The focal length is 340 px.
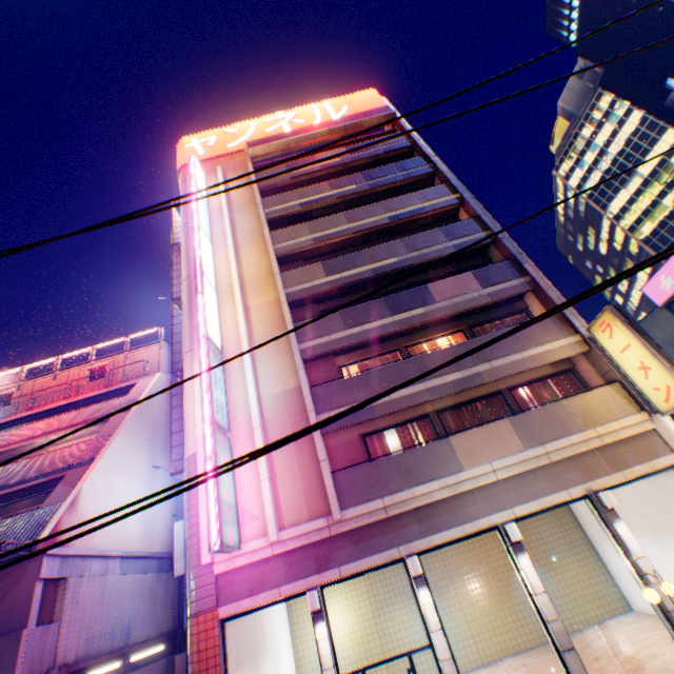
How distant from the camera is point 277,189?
21.2m

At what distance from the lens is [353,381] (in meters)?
12.4

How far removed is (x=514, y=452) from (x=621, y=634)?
8333 millimetres

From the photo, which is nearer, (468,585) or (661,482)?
(661,482)

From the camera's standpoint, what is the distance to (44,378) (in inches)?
877

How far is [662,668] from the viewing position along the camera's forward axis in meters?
9.06

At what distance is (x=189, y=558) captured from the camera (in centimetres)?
1027

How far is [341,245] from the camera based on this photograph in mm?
18141

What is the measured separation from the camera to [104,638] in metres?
11.0

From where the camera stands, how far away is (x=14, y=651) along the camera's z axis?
861 cm

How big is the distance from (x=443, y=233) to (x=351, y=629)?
59.7 ft

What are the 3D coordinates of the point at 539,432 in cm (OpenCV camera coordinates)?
(644, 303, 1071)

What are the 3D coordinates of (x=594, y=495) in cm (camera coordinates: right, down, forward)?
(749, 461, 980)

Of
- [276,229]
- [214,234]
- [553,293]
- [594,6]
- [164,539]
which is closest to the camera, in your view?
[553,293]

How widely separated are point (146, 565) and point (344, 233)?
1715cm

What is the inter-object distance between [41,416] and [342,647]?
68.8 feet

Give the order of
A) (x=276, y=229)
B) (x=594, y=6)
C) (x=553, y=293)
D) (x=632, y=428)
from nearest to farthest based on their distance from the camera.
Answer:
(x=632, y=428) < (x=553, y=293) < (x=276, y=229) < (x=594, y=6)

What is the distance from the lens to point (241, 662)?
9.75 metres

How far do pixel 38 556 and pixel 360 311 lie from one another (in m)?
13.1

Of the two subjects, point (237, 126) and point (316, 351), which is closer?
point (316, 351)

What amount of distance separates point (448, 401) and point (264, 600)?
872 cm

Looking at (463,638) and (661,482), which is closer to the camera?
(661,482)

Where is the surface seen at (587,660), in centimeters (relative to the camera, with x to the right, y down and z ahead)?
(805, 1042, 1084)
